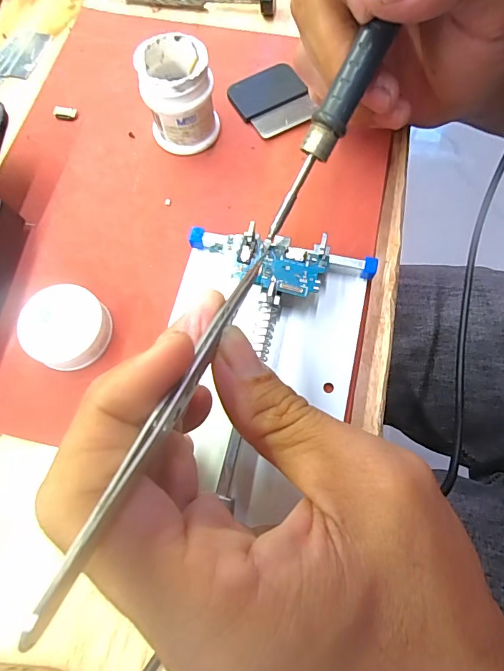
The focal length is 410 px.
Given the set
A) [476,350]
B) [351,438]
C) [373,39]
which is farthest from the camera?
[476,350]

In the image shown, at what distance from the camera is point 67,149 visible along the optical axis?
214mm

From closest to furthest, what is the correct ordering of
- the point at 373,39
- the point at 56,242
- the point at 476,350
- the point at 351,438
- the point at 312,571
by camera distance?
the point at 312,571 < the point at 351,438 < the point at 373,39 < the point at 56,242 < the point at 476,350

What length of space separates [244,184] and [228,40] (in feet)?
0.34

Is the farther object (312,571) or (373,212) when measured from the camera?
(373,212)

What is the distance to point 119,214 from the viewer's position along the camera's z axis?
0.20 m

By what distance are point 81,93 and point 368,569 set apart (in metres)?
0.26

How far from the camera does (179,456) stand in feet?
0.36

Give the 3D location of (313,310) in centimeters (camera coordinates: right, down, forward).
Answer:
(2.7, -1.1, 17.9)

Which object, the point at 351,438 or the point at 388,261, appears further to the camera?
the point at 388,261

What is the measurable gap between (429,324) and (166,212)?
0.21m

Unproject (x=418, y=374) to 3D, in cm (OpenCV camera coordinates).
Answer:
(13.0, 3.0, 31.7)

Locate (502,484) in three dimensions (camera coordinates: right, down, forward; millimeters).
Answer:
(208, 124, 338)

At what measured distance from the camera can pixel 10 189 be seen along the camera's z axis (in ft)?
0.67

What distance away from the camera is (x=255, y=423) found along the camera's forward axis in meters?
0.11

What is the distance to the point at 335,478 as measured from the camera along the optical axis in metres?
0.10

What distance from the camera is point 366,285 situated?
0.18 metres

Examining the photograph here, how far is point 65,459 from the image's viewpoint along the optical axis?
8.2 cm

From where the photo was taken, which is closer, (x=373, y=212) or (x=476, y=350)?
(x=373, y=212)

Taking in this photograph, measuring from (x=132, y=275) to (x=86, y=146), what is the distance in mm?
84

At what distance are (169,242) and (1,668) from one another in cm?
17.4

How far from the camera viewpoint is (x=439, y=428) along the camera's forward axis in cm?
34.7

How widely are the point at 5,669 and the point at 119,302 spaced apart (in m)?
0.14
